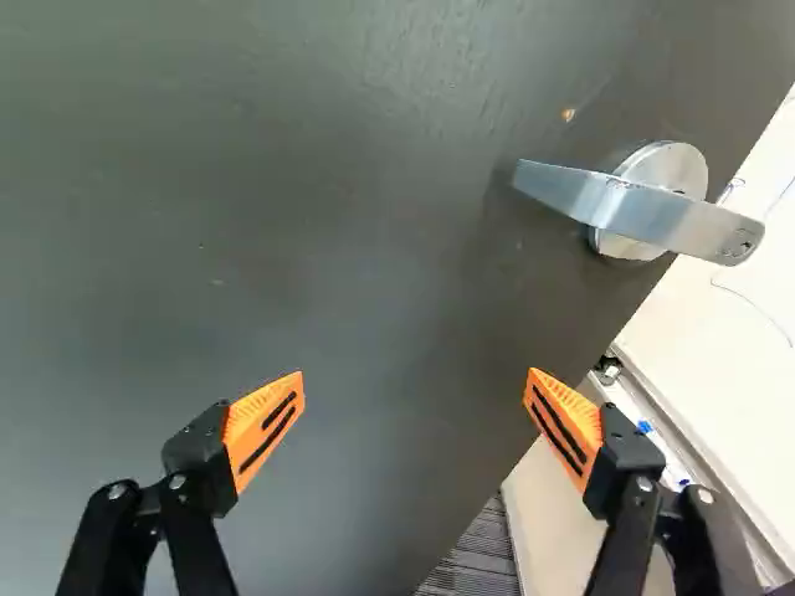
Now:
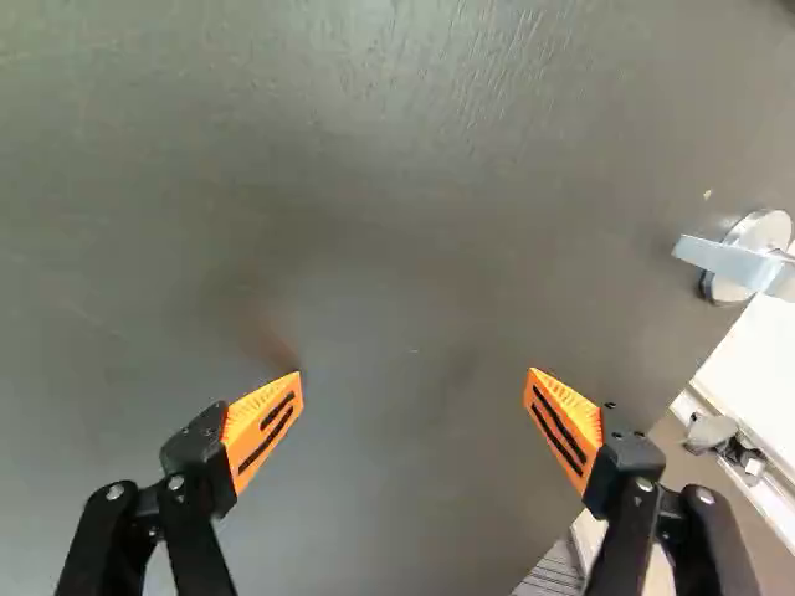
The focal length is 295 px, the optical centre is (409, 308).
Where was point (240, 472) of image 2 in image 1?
on the gripper
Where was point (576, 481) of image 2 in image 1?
on the gripper
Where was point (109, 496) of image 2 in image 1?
on the gripper
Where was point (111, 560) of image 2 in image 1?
on the gripper
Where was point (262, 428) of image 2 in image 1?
on the gripper
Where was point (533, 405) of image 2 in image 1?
on the gripper
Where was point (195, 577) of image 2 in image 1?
on the gripper
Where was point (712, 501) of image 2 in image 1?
on the gripper
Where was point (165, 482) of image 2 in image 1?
on the gripper
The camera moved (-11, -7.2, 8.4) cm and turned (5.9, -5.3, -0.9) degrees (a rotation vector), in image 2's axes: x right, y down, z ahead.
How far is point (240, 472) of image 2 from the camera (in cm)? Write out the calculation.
Match in image 1: it moves with the camera, so can't triangulate
Depth: about 12.3 cm
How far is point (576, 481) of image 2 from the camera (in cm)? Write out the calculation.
Match in image 1: it moves with the camera, so can't triangulate
Depth: about 12.8 cm
